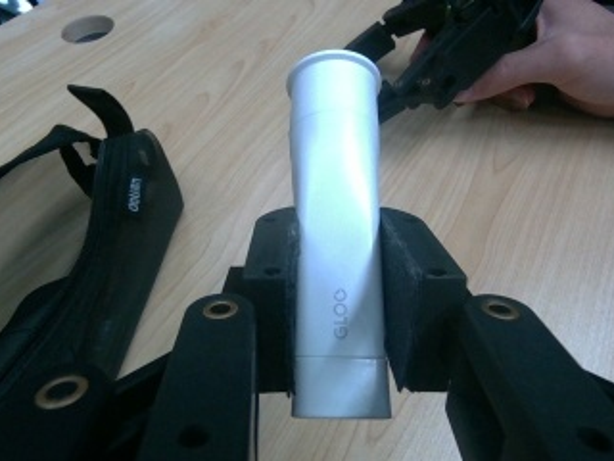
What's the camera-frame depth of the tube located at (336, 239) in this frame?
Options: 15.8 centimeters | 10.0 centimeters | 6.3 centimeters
10.0 centimeters
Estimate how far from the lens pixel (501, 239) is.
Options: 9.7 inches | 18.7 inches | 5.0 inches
9.7 inches
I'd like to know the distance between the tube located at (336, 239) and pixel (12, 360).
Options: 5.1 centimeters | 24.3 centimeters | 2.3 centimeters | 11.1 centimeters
11.1 centimeters
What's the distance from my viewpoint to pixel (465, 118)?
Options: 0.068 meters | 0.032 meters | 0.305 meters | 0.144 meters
0.305 meters
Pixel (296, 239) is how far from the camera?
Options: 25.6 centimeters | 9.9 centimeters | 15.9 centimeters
9.9 centimeters
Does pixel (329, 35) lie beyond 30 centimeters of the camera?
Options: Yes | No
Yes
